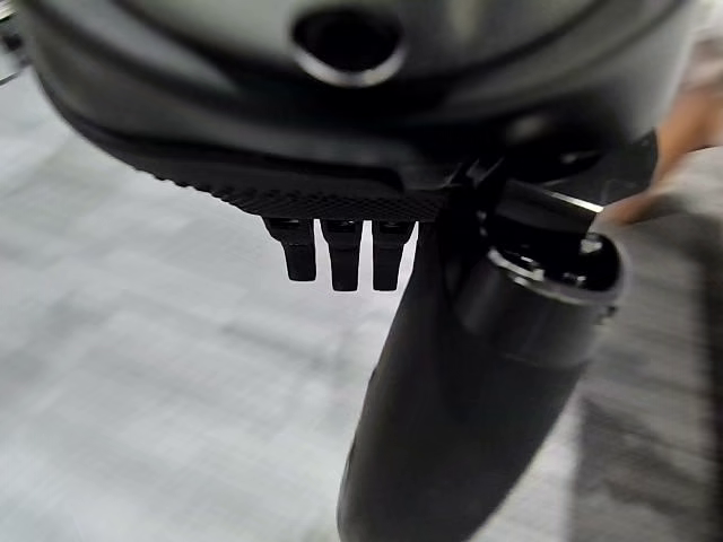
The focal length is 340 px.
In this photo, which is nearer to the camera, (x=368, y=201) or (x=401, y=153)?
(x=401, y=153)

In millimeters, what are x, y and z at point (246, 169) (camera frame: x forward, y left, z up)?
(59, 22, 20)

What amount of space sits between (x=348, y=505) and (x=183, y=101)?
0.505 feet

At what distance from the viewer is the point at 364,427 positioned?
4.96 inches

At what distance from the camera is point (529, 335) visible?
6.7 cm

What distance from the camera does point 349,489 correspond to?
0.471ft

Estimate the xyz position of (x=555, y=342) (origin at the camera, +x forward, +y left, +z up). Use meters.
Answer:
(0.066, -0.034, -0.011)

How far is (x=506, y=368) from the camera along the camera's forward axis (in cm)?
7.2

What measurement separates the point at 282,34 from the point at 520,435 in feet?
0.32

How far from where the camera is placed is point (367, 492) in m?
0.13

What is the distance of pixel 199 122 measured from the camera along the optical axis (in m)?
0.05

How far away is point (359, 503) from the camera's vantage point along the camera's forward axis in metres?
0.14

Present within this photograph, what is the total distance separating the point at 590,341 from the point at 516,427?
2.8 cm

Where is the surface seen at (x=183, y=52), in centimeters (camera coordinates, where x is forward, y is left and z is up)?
(5.1, 2.9, 3.5)

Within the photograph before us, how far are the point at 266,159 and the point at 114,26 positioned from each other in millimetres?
30

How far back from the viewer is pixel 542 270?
0.06 m

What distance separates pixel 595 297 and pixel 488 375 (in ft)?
0.09

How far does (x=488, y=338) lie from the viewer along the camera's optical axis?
7.1 centimetres

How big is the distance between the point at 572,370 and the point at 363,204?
0.06 m
